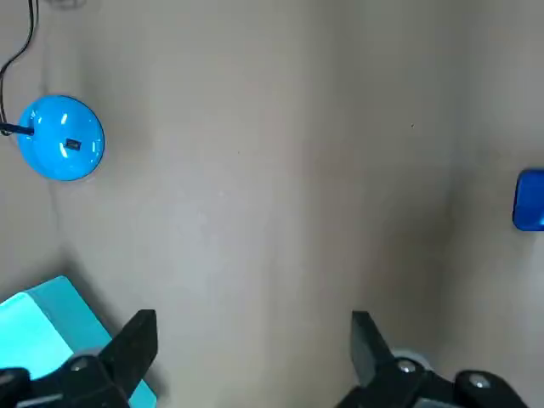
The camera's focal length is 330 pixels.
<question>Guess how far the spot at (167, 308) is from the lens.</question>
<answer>61.1 cm</answer>
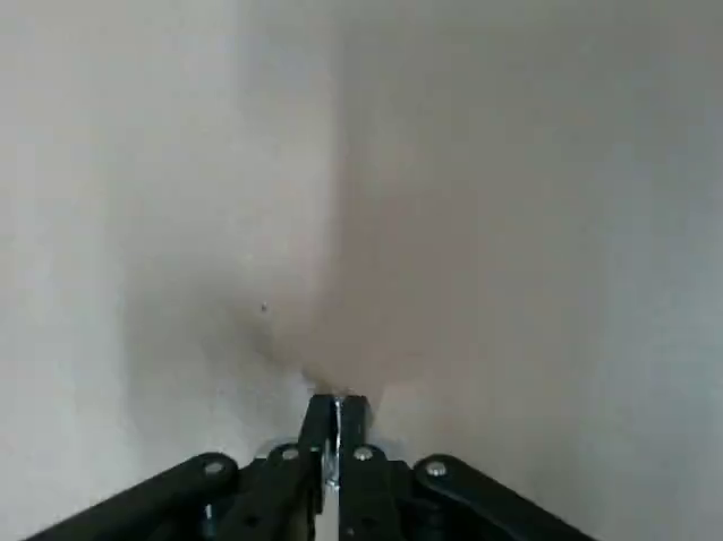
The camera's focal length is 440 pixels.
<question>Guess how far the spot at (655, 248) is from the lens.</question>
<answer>15.9 cm</answer>
